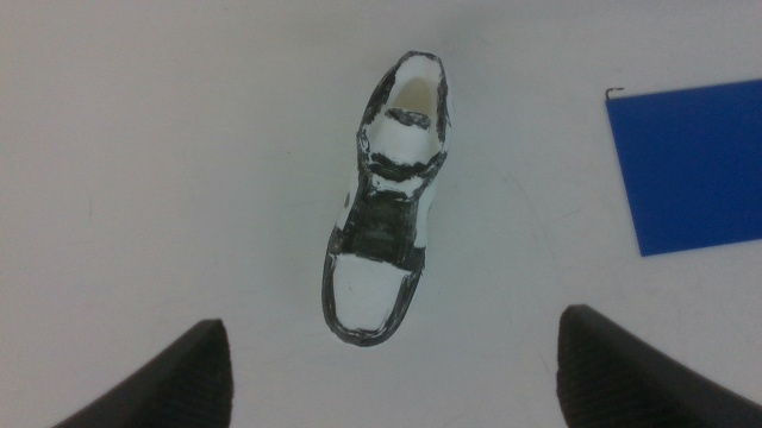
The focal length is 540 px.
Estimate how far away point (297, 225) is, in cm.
31.6
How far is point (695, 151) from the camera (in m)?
0.327
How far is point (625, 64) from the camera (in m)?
0.340
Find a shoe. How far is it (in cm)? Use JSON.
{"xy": [376, 243], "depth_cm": 27.3}
